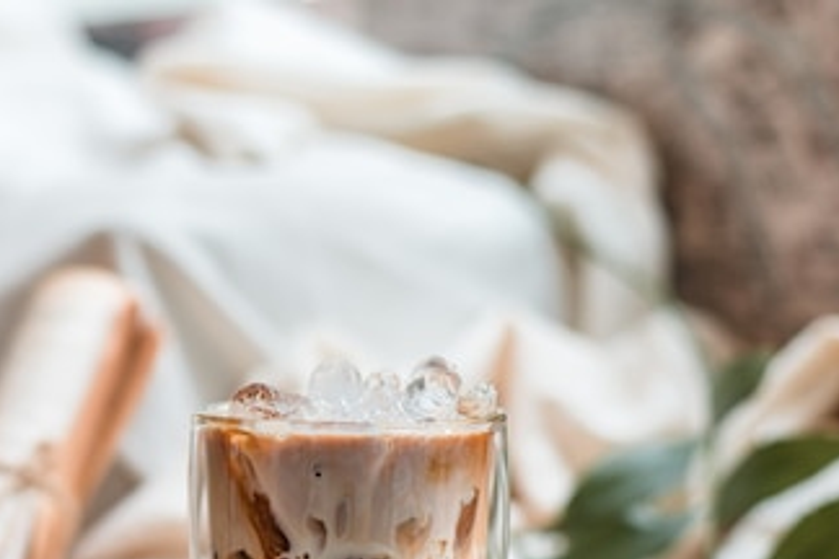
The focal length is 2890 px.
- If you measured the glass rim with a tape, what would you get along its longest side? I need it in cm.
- 8.3 centimetres.
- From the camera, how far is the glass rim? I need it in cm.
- Its depth is about 73.8 centimetres.
